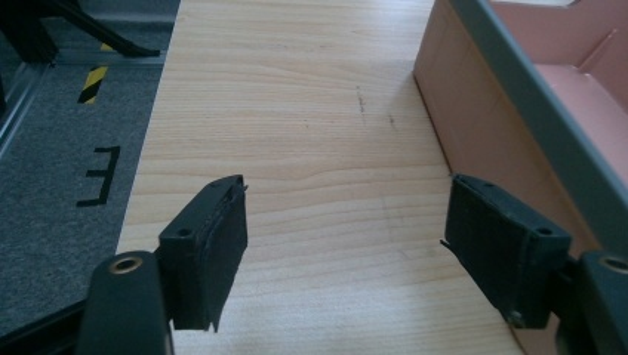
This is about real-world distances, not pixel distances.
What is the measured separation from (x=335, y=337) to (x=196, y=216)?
0.355 ft

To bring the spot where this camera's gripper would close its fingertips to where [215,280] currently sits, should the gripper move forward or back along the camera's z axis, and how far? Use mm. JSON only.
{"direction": "back", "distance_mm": 38}

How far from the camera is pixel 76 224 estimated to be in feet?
2.737

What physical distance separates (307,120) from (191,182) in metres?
0.090

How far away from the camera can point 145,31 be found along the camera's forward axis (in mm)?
1285

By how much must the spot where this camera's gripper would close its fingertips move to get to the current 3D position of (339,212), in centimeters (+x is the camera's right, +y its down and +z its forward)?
(0.5, 1.4, 7.7)

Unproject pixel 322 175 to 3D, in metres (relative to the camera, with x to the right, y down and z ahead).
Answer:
(0.006, -0.001, 0.204)

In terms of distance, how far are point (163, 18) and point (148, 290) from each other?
1535 millimetres

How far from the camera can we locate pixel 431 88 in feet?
0.780

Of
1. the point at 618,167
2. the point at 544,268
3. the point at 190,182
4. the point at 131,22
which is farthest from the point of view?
the point at 131,22

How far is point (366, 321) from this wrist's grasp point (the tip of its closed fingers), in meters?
0.079

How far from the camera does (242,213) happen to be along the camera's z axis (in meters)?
0.094

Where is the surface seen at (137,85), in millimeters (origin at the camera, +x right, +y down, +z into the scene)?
(-638, -334, 1157)

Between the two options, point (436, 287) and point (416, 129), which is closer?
point (436, 287)

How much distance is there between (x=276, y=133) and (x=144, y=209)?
3.68 inches

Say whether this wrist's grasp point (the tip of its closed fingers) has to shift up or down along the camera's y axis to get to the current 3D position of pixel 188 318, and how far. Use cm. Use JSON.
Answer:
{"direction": "down", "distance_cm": 2.5}

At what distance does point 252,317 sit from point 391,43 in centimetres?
26.6

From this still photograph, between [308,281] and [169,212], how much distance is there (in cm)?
8.6

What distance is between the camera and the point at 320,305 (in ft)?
0.517

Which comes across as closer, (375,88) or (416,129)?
(416,129)

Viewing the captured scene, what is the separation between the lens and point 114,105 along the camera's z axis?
42.85 inches

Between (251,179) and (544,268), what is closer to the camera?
(544,268)

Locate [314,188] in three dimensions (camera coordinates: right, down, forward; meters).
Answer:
(0.001, 0.007, 0.197)

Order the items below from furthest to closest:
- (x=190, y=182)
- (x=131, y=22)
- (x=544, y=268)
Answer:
1. (x=131, y=22)
2. (x=190, y=182)
3. (x=544, y=268)

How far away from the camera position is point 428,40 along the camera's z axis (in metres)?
0.238

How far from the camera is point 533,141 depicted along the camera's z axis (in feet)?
0.430

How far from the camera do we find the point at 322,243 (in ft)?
0.580
